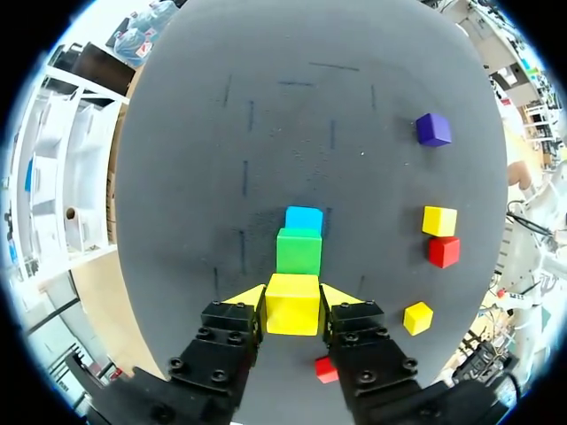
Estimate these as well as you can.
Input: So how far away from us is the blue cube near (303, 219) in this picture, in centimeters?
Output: It's about 15.2 centimeters away.
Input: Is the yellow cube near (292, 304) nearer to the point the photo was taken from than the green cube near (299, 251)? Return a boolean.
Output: True
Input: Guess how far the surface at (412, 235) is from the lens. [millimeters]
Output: 182 millimeters.
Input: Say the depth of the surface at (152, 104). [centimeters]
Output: It's roughly 16.6 centimeters from the lens.
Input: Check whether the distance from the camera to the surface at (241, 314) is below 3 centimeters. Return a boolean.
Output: False
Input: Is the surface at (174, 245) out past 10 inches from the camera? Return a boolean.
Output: False
